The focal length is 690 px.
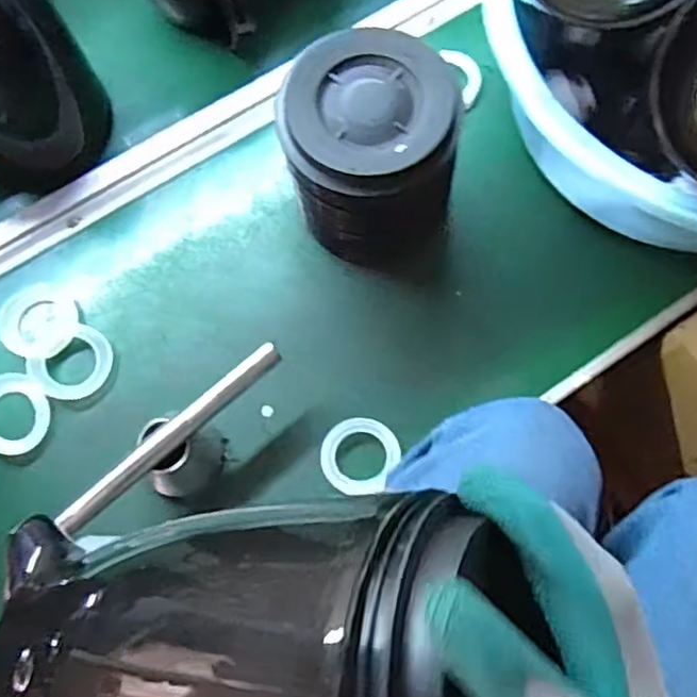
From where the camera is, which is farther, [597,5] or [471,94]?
[471,94]

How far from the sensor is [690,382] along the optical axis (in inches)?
21.90

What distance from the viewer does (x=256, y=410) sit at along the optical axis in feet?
1.76

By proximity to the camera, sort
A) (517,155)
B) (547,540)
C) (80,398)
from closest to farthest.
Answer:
(547,540), (80,398), (517,155)

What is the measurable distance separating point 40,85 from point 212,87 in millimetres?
158

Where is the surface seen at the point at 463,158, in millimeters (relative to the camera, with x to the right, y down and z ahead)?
(101, -167, 604)

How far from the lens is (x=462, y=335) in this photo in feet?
1.83

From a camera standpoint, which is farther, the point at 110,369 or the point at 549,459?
the point at 110,369

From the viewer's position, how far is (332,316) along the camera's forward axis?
1.825 feet

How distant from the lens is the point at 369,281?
1.850 ft

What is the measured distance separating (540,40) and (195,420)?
1.264 feet

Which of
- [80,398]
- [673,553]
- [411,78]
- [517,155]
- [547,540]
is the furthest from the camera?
[517,155]

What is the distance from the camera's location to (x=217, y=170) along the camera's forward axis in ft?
1.96

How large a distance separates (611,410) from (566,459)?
1.170ft

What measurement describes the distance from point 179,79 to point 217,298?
22.6cm

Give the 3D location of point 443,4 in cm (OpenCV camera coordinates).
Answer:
(8.7, -31.5, 62.7)

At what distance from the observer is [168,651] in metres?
0.32

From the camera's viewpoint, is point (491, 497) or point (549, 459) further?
point (549, 459)

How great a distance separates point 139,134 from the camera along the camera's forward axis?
0.62 metres

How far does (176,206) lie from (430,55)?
10.03 inches

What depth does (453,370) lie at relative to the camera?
552 mm

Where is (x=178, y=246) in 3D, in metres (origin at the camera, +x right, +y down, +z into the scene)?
(-0.140, -0.084, 0.570)

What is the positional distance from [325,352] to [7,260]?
26.9 cm
